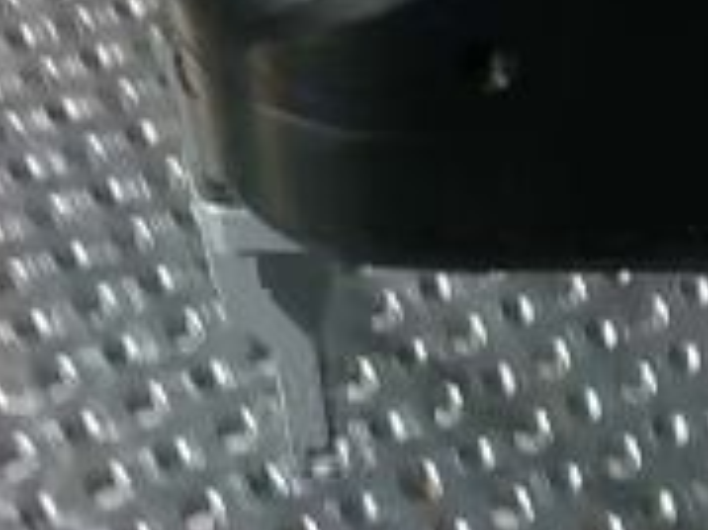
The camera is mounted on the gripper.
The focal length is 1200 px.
- From the camera, how far is pixel 112,203?
(a) 0.474 m
(b) 0.179 m
(c) 0.110 m
(d) 0.291 m
- d
- How far does the camera sit from pixel 595,373?
(a) 0.440 m
(b) 0.267 m
- b
- I need to know: is pixel 603,298 over 0.6 m from the camera?
(a) Yes
(b) No
- b
- Estimate the distance that separates pixel 41,452 and pixel 603,298.
(a) 0.130 m
(b) 0.233 m
- a
